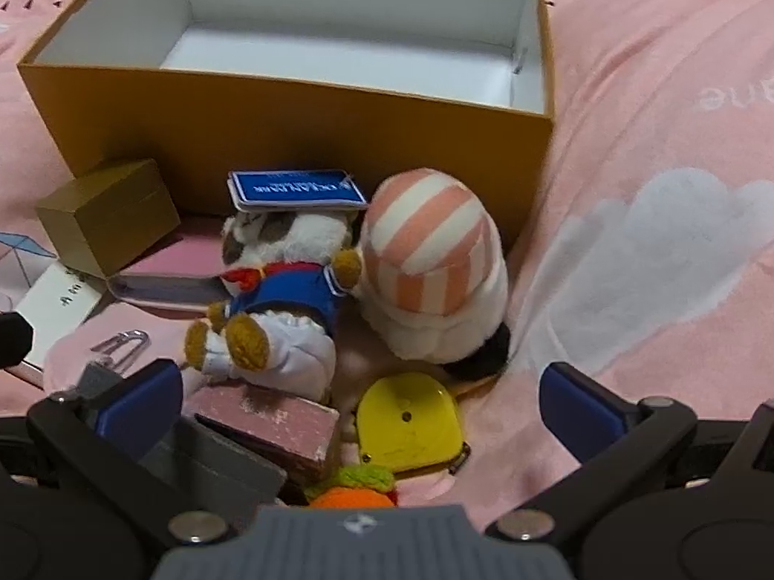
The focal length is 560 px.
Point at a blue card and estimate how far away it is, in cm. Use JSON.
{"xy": [295, 189], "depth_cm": 25.1}
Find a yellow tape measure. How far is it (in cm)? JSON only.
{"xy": [410, 424], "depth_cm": 25.4}
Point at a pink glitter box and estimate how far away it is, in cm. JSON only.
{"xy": [269, 424], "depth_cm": 20.3}
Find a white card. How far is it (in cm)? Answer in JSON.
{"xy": [64, 301], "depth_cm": 28.1}
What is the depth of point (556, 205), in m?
0.268
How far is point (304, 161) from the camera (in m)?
0.279
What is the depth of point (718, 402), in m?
0.148
